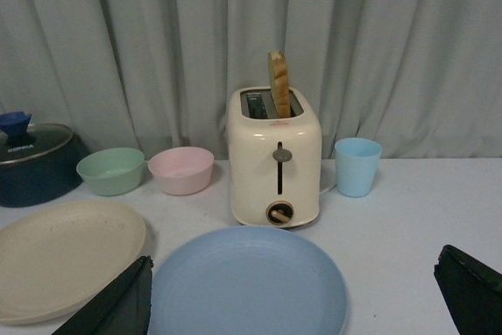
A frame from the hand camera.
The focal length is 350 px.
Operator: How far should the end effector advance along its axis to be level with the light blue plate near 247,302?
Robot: about 20.4 centimeters
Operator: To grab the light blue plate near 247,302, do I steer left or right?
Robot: left
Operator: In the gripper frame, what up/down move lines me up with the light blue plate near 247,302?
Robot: down by 25.7 centimeters
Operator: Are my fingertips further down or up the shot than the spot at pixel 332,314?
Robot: up
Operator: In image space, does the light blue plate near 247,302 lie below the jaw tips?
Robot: yes
